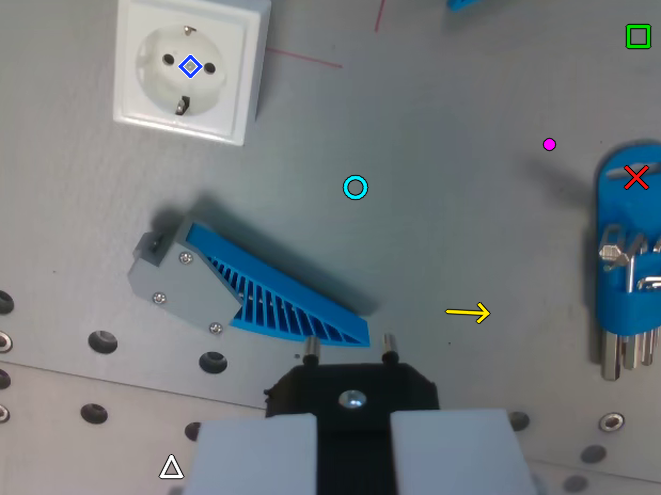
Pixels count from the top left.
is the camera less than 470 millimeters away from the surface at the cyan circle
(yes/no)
Yes.
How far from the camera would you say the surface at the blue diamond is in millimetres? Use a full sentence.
In camera coordinates, the surface at the blue diamond has a depth of 304 millimeters.
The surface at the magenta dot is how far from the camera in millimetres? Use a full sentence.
The surface at the magenta dot lies at roughly 358 millimeters from the camera.
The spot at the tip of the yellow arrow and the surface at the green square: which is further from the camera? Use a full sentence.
Of the spot at the tip of the yellow arrow and the surface at the green square, the one sitting further away is the spot at the tip of the yellow arrow.
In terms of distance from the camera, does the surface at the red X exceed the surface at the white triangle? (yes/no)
No.
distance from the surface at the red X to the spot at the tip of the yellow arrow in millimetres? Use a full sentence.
Going straight from the surface at the red X to the spot at the tip of the yellow arrow covers 117 millimeters.
